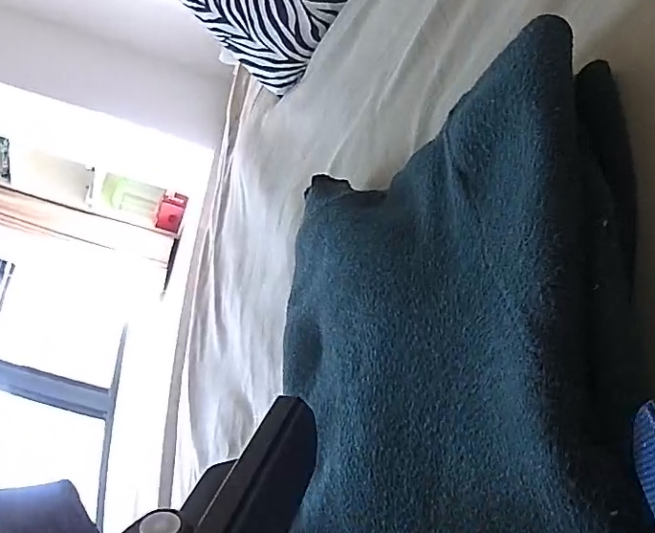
In this image, the depth of the surface at column 128, row 305 is roughly 283.4cm.
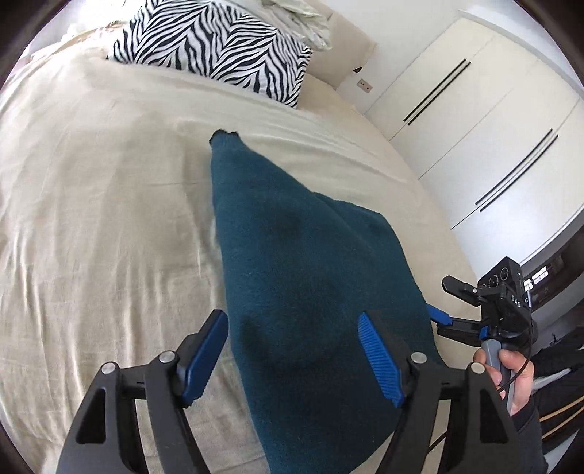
In this image, the depth of the surface at column 466, row 333 is roughly 23.0cm.
